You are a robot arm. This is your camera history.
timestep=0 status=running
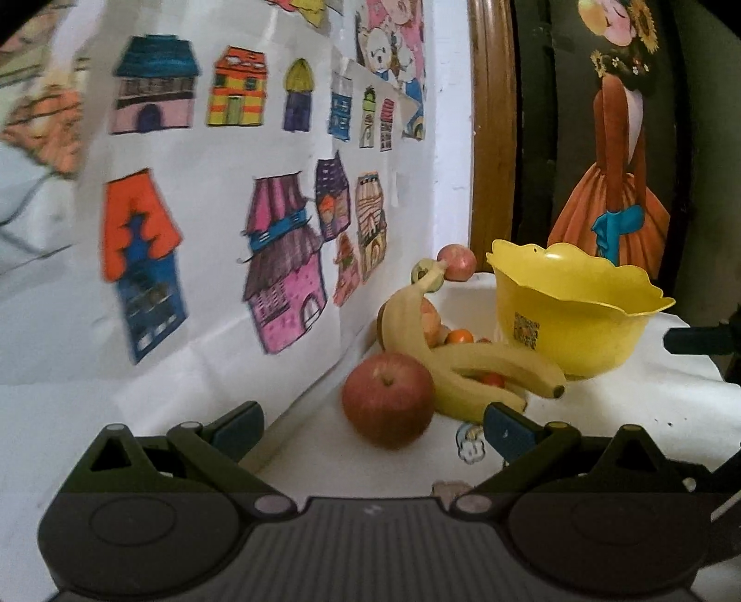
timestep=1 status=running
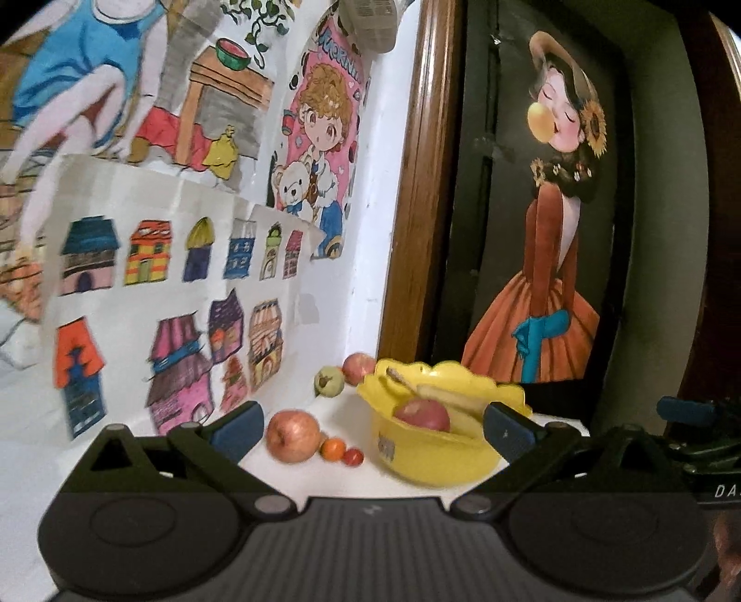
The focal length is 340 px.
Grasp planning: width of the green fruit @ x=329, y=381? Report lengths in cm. The green fruit @ x=329, y=381: about 5.3 centimetres.
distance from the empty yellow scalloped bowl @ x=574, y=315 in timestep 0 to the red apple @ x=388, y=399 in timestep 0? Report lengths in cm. Roughly 17.2 centimetres.
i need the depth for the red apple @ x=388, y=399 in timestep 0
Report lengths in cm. 22.4 centimetres, roughly.
